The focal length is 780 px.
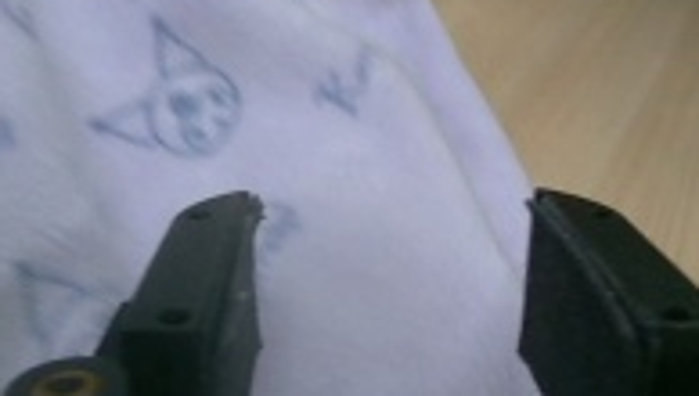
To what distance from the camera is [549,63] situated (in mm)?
241

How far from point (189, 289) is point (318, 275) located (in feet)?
0.188

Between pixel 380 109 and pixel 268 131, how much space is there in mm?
25

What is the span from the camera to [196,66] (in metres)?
0.160

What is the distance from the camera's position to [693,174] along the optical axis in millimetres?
234

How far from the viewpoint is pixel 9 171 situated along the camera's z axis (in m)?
0.120

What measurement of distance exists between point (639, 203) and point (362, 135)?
96mm

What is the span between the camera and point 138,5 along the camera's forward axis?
0.163m

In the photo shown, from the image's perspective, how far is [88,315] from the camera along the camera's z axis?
0.112m

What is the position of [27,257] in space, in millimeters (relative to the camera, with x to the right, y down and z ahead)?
(-47, 9, 112)

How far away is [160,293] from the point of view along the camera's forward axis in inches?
3.08

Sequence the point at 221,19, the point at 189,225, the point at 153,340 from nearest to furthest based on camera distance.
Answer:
the point at 153,340
the point at 189,225
the point at 221,19

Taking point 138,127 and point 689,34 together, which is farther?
point 689,34

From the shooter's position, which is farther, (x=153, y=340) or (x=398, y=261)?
(x=398, y=261)

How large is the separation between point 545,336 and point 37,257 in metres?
0.072

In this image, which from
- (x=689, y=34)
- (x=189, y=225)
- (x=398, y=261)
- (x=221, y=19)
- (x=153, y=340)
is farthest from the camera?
(x=689, y=34)

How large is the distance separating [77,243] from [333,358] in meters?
0.044

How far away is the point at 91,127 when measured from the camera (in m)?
0.140

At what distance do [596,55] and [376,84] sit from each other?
112 millimetres

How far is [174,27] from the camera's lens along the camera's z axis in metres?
0.162

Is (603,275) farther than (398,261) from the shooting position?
No

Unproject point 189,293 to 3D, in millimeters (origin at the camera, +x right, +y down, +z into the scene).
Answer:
(-16, 10, 78)

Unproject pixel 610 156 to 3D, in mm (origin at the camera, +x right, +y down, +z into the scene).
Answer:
(74, -12, 226)
